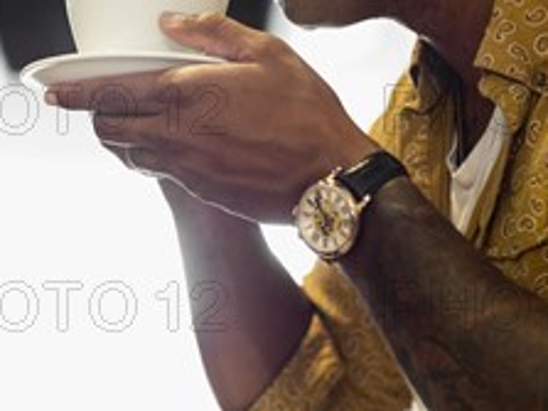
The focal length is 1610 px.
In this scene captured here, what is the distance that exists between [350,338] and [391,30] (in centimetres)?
638

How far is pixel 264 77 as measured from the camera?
1.15 metres

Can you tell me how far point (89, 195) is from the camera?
11.8 metres

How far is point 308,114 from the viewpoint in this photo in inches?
44.9

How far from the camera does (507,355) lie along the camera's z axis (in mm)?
1021

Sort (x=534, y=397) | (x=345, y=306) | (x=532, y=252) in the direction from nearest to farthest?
1. (x=534, y=397)
2. (x=532, y=252)
3. (x=345, y=306)

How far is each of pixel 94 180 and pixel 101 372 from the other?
1606 mm

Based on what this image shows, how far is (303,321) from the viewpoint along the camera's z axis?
5.36 feet

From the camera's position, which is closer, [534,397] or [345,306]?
[534,397]

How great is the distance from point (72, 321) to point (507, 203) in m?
9.51

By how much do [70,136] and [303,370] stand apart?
10.5 m

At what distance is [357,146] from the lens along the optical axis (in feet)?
3.70

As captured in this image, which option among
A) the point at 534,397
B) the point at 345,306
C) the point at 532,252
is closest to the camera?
the point at 534,397

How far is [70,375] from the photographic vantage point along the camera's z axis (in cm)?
1120

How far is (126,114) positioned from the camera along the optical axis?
1202 millimetres

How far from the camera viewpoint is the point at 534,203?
1.24m

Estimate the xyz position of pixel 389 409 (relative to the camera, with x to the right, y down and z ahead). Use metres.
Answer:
(0.12, 0.21, 1.65)

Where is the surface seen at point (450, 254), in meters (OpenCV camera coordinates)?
(0.11, 0.03, 1.06)

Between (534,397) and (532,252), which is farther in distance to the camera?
(532,252)

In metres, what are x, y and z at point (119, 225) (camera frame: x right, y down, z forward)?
(-1.13, 0.14, 11.70)

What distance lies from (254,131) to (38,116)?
10.7 metres

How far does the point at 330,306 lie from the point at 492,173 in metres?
0.38
